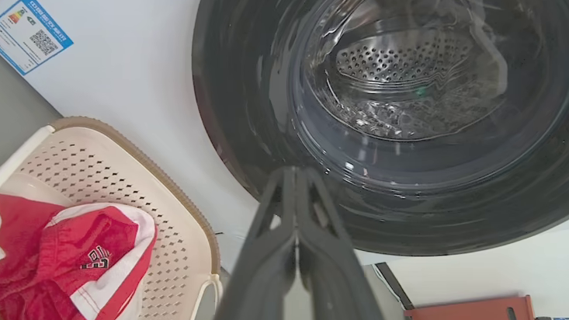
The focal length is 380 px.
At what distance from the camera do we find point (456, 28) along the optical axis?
1.296ft

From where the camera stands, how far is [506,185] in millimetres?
478

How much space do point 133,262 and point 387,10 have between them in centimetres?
44.0

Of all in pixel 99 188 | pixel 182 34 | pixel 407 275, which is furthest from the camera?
pixel 407 275

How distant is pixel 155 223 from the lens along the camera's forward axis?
0.566m

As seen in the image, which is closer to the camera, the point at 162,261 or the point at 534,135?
the point at 534,135

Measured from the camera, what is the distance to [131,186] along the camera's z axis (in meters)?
0.528

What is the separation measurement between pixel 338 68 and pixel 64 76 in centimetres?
35.6

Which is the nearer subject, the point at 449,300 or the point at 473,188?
the point at 473,188

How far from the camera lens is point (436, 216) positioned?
533mm

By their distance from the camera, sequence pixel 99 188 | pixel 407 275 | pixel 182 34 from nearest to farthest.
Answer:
pixel 182 34 → pixel 99 188 → pixel 407 275

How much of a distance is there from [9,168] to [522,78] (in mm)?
517

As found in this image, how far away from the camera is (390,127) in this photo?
504mm

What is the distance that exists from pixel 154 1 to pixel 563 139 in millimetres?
484

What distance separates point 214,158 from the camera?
55.3 cm

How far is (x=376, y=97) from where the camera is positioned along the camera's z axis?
1.564 feet

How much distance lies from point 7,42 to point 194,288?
40.6cm

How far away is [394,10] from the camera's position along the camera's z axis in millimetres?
389

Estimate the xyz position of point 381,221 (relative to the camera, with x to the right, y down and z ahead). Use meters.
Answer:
(0.141, 0.090, 0.554)

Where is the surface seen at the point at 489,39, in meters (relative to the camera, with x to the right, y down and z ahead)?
(0.218, -0.129, 0.392)

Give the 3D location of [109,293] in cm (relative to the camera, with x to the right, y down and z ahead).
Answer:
(-21.3, 16.2, 46.8)

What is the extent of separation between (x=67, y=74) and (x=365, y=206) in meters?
0.437

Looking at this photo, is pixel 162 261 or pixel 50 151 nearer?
pixel 50 151
